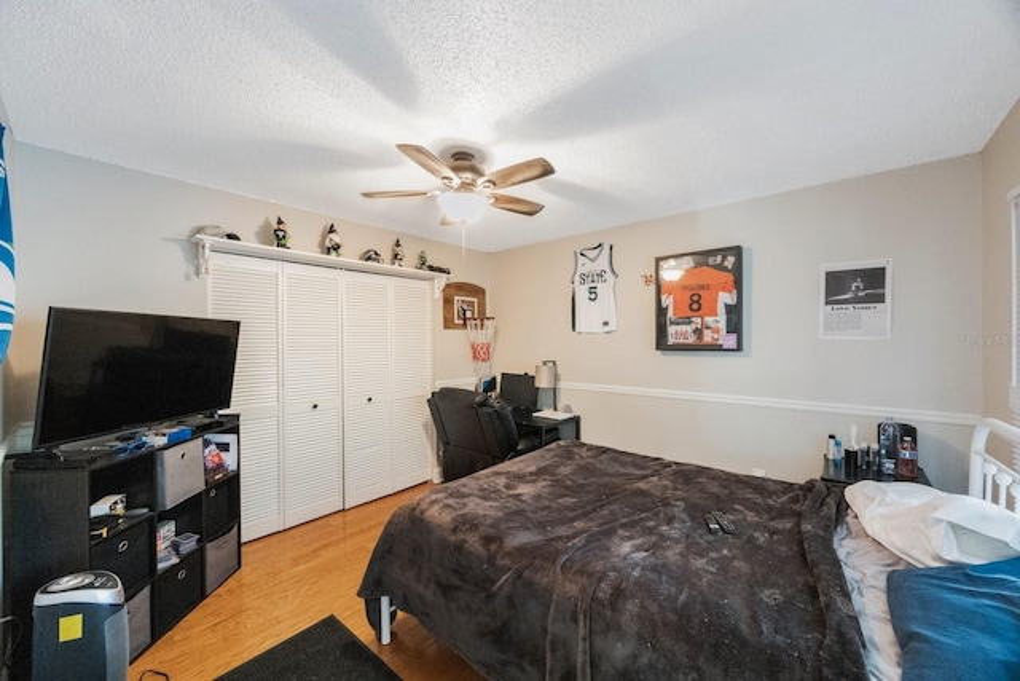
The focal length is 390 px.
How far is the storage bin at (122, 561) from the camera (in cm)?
180.9
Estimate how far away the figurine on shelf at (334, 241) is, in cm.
319.5
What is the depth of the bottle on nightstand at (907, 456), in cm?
224.4
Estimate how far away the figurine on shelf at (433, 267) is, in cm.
391.4
